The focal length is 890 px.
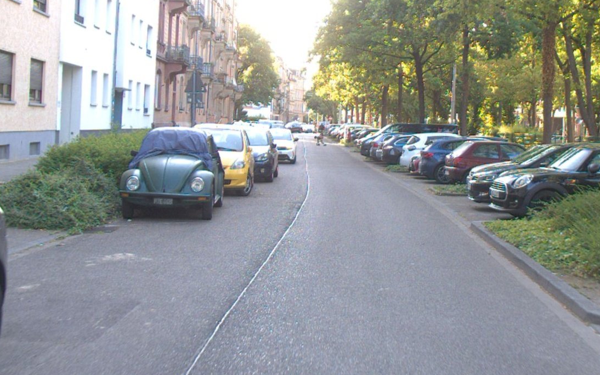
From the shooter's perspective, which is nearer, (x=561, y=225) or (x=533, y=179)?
(x=561, y=225)

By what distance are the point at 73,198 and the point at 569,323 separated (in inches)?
351

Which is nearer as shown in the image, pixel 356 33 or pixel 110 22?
pixel 110 22

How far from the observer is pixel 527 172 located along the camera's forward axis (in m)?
16.2

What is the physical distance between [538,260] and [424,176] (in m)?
22.5

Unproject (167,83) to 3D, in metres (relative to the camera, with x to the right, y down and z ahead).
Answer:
(-8.26, -6.19, 55.28)

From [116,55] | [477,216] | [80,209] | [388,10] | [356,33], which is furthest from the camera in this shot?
[356,33]

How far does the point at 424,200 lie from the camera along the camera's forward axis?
2105 centimetres

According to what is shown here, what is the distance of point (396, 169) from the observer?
3581cm

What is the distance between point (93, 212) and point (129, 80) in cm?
2879

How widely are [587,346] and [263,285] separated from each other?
11.9ft

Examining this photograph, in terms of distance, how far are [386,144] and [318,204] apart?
66.5 ft

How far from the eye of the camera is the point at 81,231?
13.2 metres

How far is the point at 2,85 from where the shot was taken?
2476 cm

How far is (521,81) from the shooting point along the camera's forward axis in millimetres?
60093

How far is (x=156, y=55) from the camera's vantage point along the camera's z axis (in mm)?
48900

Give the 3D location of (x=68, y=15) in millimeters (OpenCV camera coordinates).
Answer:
(-7910, -5620, 30409)

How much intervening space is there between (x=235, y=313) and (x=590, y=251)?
426cm

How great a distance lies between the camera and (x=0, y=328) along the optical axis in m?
5.91

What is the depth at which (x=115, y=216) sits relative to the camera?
1522cm

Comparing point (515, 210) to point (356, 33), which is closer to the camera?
point (515, 210)

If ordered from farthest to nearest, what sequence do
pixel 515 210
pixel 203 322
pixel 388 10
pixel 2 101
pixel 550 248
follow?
pixel 388 10 → pixel 2 101 → pixel 515 210 → pixel 550 248 → pixel 203 322

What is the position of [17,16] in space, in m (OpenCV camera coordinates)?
(-7.97, -4.62, 25.24)
